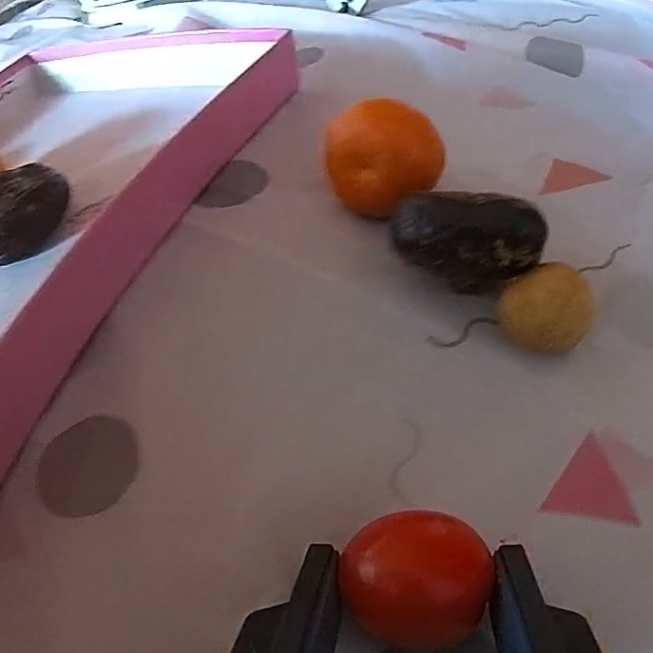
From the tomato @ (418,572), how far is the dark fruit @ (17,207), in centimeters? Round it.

about 18 cm

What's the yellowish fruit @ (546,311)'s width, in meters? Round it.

about 0.03 m

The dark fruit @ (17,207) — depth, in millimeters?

about 162 mm

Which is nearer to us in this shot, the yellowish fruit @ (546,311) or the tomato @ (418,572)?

the tomato

